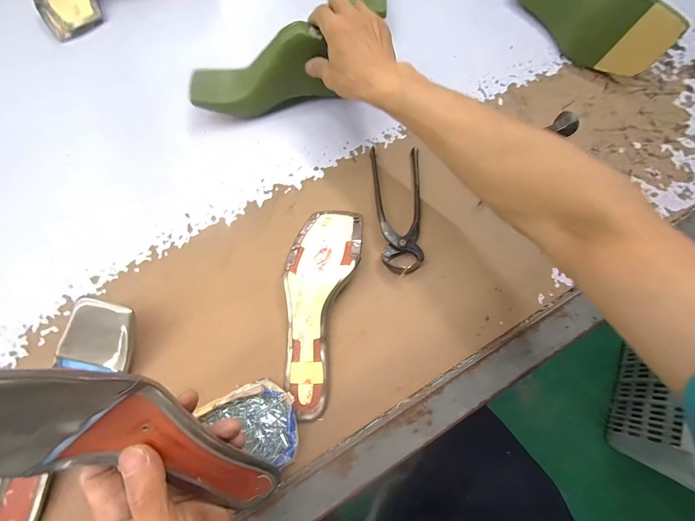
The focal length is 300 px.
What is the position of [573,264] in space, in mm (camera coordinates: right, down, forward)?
(165, 3, 218)

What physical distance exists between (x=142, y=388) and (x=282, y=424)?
5.49 inches

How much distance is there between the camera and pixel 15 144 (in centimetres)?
44.9

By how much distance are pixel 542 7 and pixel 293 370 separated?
614 mm

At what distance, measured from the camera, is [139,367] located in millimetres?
318

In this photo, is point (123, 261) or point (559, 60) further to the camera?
point (559, 60)

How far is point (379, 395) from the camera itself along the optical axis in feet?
1.01

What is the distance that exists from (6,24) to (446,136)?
74.5cm

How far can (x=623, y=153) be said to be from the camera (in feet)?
1.25

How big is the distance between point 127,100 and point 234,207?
1.179 ft

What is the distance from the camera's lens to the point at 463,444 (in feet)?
1.57

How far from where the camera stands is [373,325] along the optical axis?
33.0 cm

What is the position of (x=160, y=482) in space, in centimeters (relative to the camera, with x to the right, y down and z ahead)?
(-12.4, 14.7, 19.8)

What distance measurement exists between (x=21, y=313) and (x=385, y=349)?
0.43m

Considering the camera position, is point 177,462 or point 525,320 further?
point 525,320

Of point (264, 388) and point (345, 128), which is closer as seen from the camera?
point (264, 388)

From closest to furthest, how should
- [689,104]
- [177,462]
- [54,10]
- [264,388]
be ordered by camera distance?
[177,462] → [264,388] → [689,104] → [54,10]

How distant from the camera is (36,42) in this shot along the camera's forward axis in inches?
19.22

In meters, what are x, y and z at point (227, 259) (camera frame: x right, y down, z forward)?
(-0.146, -0.001, 0.366)

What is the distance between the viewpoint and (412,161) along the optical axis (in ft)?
1.28

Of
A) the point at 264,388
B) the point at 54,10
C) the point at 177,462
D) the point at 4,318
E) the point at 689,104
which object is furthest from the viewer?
the point at 54,10

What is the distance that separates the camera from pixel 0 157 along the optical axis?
436mm

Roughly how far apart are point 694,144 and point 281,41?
52.8 centimetres
